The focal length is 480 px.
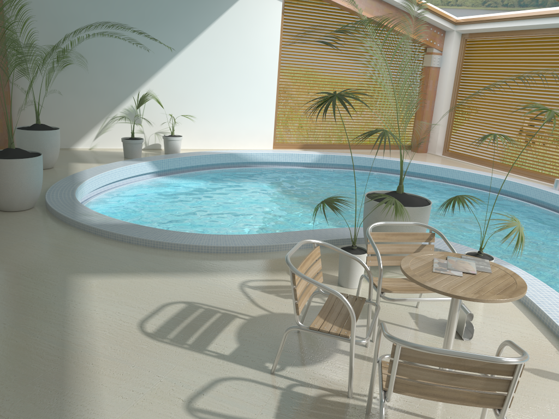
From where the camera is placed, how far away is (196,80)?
34.0 ft

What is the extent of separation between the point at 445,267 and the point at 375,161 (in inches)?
326

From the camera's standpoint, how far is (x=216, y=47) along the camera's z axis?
407 inches

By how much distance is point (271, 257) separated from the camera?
4.83 m

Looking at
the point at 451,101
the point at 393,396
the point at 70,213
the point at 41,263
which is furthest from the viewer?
the point at 451,101

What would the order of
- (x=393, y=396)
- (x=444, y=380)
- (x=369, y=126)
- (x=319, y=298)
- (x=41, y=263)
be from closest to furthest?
(x=444, y=380) → (x=393, y=396) → (x=319, y=298) → (x=41, y=263) → (x=369, y=126)

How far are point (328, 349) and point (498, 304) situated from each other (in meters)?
1.78

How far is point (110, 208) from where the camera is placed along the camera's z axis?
6919 millimetres

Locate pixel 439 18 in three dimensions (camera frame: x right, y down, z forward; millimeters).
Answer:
(3801, -4540, 11486)

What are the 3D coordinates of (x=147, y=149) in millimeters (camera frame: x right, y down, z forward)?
(-2819, -1278, 10352)

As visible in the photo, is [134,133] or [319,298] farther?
[134,133]

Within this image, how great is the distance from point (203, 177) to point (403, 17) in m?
6.29

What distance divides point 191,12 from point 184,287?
7610 mm

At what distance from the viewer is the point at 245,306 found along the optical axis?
3.78 m

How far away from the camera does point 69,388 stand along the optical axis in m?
2.70

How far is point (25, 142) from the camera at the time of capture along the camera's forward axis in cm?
758

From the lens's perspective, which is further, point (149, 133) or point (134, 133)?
point (149, 133)

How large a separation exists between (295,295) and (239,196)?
543 centimetres

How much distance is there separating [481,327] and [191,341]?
86.3 inches

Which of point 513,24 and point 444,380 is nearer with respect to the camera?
point 444,380

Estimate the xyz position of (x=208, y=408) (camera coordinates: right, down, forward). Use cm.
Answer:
(-38, 108, 262)

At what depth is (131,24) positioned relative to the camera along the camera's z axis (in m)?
9.57

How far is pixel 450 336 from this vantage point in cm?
292
